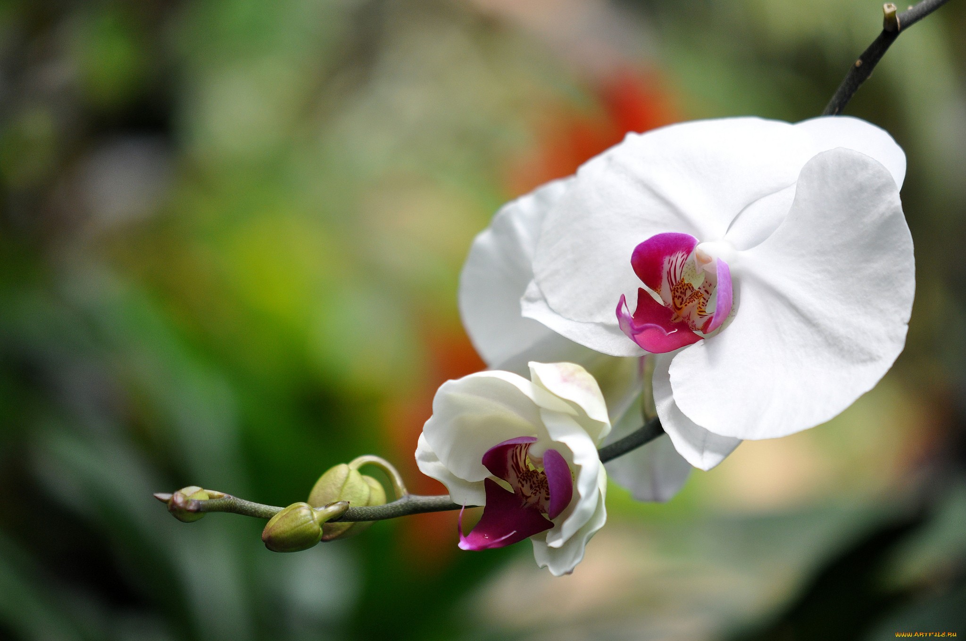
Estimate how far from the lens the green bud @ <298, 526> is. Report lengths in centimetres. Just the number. 18.0
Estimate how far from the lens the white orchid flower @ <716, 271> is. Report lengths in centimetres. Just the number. 20.3
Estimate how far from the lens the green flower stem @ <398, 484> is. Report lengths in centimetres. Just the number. 20.6
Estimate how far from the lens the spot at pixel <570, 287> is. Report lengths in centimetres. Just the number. 21.1
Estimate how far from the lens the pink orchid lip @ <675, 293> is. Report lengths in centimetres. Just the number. 20.1
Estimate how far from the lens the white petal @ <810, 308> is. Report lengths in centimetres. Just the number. 19.4
